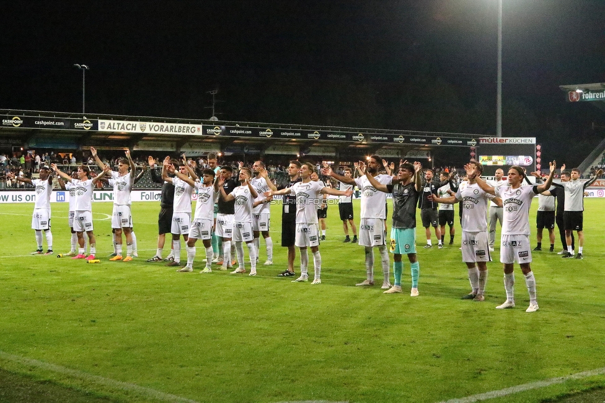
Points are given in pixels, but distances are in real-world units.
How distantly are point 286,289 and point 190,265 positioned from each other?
3.17 m

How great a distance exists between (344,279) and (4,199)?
99.1 ft

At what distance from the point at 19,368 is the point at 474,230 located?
7039 mm

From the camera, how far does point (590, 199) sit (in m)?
48.4

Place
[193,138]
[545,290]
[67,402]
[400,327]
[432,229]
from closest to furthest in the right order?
[67,402]
[400,327]
[545,290]
[432,229]
[193,138]

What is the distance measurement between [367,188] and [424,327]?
3878mm

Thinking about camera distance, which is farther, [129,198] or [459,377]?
[129,198]

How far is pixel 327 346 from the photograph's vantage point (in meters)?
7.19

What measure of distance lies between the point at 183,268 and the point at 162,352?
7050mm

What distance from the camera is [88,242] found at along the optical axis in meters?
16.1

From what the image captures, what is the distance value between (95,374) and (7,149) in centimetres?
4616

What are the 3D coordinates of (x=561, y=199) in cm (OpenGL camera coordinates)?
(734, 4, -1736)

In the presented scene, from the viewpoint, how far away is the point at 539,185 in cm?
934

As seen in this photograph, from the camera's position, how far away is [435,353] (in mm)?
6887

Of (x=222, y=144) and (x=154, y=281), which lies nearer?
(x=154, y=281)

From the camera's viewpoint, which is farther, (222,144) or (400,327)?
(222,144)

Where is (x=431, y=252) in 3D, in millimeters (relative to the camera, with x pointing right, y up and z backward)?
(3638, -1422, -17234)

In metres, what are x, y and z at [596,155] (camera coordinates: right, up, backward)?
(31.17, 4.83, -64.88)

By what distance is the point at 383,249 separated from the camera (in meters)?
11.0

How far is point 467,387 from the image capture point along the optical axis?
5727mm

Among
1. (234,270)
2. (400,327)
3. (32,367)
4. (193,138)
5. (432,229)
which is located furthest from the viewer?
(193,138)

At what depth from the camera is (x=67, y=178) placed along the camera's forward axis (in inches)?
625

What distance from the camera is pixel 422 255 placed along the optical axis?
16.5 meters
